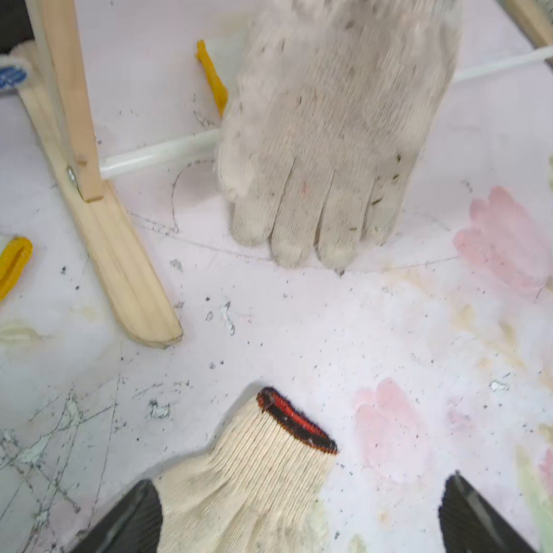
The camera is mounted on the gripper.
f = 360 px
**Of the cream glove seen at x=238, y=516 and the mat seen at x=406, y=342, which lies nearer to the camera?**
The cream glove

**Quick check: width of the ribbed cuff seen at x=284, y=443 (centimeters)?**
6.6cm

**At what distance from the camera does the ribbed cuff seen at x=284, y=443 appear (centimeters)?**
22.5cm

